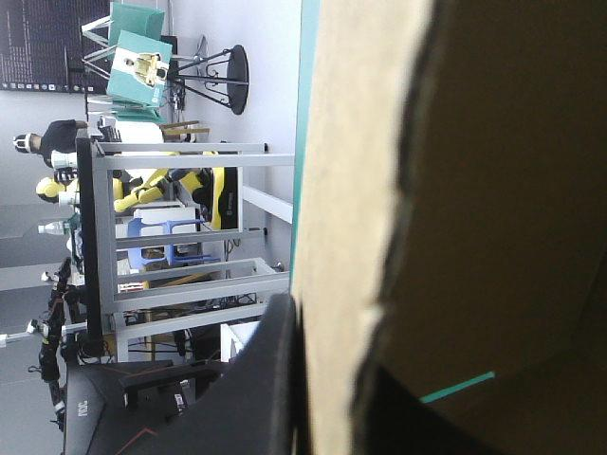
Which has more distance from the camera: the spot at pixel (148, 17) or the spot at pixel (177, 373)? The spot at pixel (148, 17)
The spot at pixel (177, 373) is how far from the spot at pixel (200, 38), in m? Round it. 3.1 m
What's the depth of the spot at pixel (23, 45) in this frame, in m? Round it. 4.4 m
Estimate how far the spot at pixel (211, 42) lies from the spot at pixel (234, 251) in the physical scene. Report lengths in m. Round it. 1.6 m
Tell me which of the spot at pixel (200, 38) and the spot at pixel (169, 61) sits nearer to the lens. The spot at pixel (169, 61)
